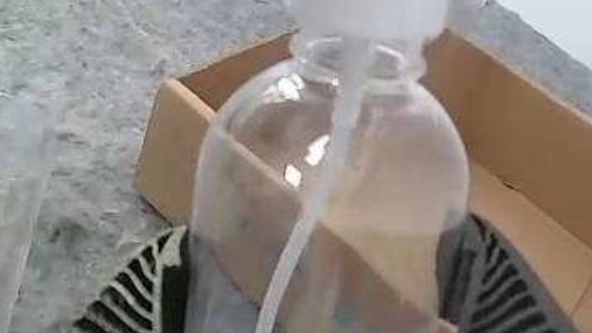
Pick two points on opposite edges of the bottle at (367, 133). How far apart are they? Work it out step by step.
Real size: about 4.1 cm
Edge pixels: (219, 111), (462, 147)
Size in pixels = sqrt((462 - 219)^2 + (147 - 111)^2) = 246 px
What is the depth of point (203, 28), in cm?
37.4
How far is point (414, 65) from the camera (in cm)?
11.4
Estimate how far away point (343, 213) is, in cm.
11.1
